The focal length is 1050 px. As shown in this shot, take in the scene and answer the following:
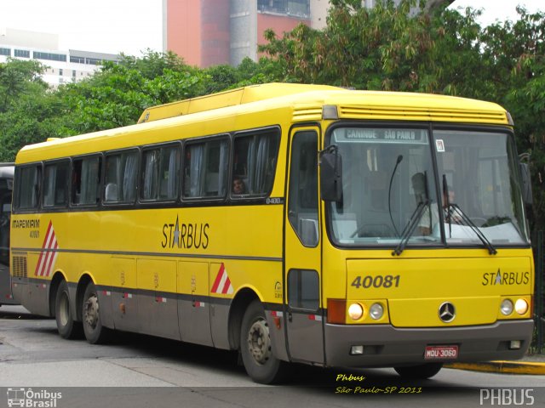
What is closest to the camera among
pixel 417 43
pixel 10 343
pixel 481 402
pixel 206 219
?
pixel 481 402

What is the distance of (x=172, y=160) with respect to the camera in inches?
563

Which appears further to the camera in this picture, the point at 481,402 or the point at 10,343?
the point at 10,343

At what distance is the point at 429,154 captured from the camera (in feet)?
36.2

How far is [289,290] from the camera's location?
36.5ft

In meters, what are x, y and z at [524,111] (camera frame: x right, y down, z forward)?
(4.78, -1.76, 20.02)

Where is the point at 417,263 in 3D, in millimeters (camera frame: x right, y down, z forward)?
(1460, 604, 10594)

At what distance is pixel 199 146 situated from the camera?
44.6ft

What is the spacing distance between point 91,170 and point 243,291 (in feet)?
18.7

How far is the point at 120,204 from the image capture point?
15789 millimetres

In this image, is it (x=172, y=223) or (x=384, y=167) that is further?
(x=172, y=223)

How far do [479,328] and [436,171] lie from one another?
5.52 feet

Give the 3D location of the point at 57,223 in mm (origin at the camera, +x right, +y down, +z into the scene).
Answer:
(-3705, 345, 18156)

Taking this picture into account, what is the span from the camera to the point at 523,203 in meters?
11.4

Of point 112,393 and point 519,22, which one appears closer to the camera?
point 112,393

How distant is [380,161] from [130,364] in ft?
16.2

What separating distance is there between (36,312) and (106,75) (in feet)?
165

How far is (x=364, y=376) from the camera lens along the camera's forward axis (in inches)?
506

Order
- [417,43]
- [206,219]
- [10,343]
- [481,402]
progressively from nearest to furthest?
[481,402] → [206,219] → [10,343] → [417,43]

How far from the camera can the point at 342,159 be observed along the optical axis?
423 inches

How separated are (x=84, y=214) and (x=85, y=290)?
1242mm

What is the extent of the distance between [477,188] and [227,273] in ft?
10.5

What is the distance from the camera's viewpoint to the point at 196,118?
45.5 ft
